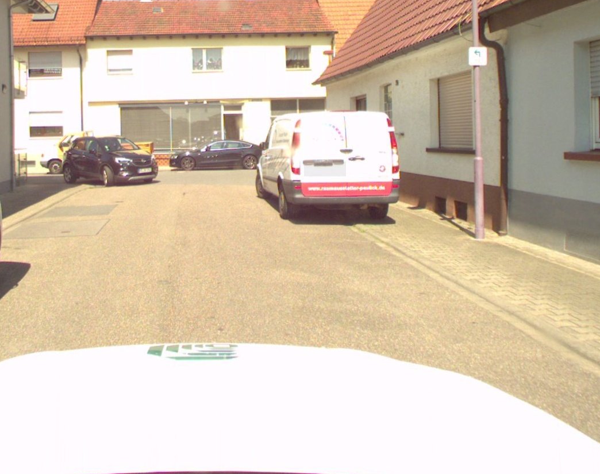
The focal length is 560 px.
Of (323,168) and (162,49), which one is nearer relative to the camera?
(323,168)

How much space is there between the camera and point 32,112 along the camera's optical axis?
25.4 metres

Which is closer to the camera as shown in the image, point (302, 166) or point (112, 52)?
point (302, 166)

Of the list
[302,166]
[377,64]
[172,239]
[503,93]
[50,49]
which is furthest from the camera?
[50,49]

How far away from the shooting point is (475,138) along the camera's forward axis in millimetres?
9632

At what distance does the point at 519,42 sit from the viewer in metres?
8.28

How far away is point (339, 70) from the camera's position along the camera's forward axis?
54.0ft

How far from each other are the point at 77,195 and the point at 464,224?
31.9ft

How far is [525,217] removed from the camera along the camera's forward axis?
28.0ft

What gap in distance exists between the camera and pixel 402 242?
833 centimetres

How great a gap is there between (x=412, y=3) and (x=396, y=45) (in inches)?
85.1

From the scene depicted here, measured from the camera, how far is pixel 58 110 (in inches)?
1007

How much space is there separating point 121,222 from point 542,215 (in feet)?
20.8

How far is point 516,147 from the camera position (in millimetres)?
8604

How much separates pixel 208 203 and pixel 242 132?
16.8 m

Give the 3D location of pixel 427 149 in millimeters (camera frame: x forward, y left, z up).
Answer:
(11285, -2343, 1710)

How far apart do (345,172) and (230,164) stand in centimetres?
1605

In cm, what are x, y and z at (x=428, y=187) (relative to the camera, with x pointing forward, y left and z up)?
(1147, -235, 100)

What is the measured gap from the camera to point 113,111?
85.8 feet

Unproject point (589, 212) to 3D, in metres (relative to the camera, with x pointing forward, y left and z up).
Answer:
(7.28, -3.21, 0.35)

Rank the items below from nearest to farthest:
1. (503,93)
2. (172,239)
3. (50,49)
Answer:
(172,239) → (503,93) → (50,49)

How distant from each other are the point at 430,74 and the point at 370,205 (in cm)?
282

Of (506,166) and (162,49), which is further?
(162,49)
